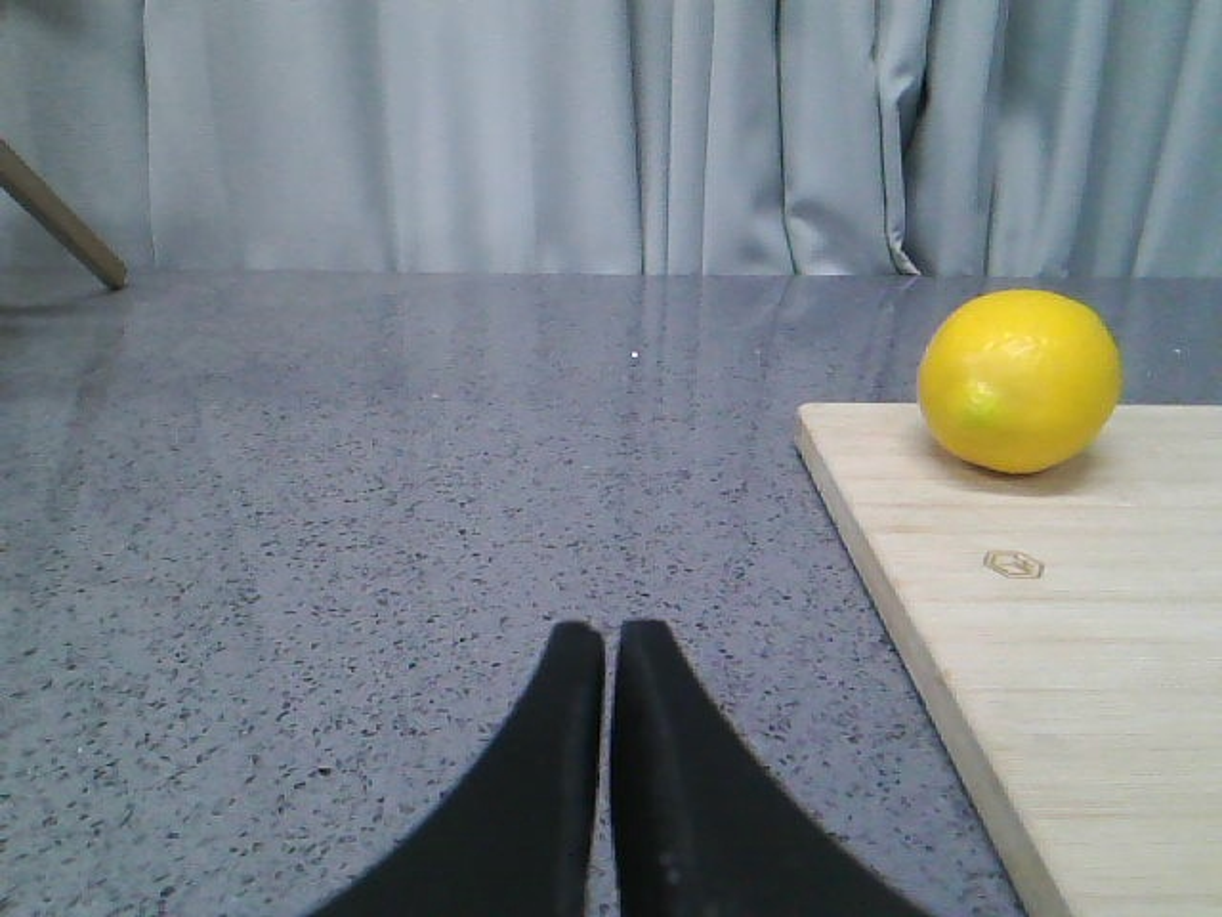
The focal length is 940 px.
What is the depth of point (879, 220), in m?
0.71
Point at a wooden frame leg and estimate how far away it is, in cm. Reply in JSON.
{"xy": [31, 191], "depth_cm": 55.8}
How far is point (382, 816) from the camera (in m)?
0.22
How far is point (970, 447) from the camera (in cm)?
33.1
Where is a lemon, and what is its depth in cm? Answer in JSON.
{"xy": [1020, 373], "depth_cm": 31.8}
